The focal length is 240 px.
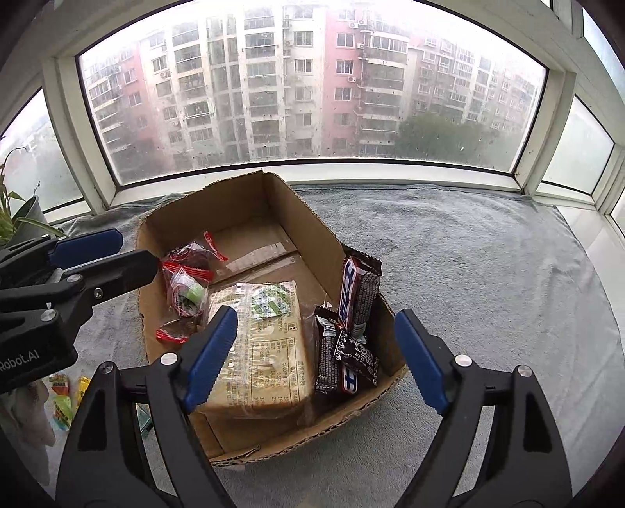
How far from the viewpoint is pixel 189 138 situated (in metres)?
0.31

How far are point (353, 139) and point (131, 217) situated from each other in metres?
0.39

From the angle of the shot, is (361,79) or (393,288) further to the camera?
(361,79)

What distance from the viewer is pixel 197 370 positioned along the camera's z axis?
0.07 m

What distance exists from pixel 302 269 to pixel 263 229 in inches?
2.98

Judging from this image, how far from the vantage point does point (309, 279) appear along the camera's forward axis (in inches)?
9.69

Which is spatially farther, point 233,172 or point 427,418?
point 233,172

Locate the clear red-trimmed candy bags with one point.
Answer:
(188, 281)

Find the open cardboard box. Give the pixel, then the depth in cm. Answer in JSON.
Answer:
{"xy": [242, 203], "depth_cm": 28.7}

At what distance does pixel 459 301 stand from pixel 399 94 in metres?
0.29

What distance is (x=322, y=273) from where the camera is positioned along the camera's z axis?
23.4cm

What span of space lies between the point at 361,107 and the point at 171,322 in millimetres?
354

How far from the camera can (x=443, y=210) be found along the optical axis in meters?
0.33

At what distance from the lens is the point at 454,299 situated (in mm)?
229

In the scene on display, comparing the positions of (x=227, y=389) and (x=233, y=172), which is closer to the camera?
(x=227, y=389)

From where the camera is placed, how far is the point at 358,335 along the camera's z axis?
0.572ft

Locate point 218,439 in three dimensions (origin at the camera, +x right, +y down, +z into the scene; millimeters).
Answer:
(-77, 156, 137)

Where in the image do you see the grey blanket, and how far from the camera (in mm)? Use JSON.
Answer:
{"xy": [469, 254], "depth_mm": 272}

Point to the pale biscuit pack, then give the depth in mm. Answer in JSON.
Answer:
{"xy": [262, 352], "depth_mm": 153}

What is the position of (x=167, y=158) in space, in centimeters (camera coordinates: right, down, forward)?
(-24.2, -14.6, 32.5)

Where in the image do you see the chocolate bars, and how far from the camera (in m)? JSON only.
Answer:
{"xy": [352, 332], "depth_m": 0.173}

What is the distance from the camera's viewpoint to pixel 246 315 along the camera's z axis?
0.17 meters

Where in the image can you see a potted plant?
(20, 219)
